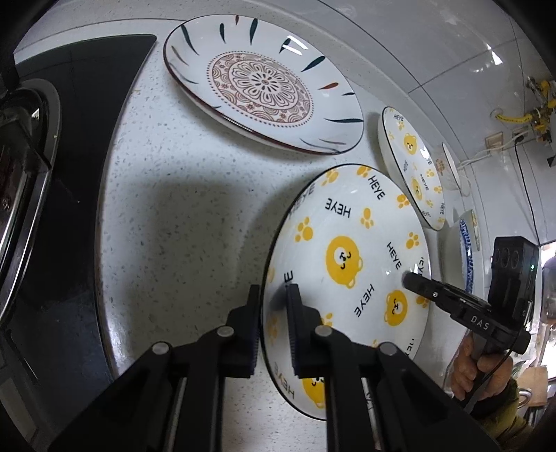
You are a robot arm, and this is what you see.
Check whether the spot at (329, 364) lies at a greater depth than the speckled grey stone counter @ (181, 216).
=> nope
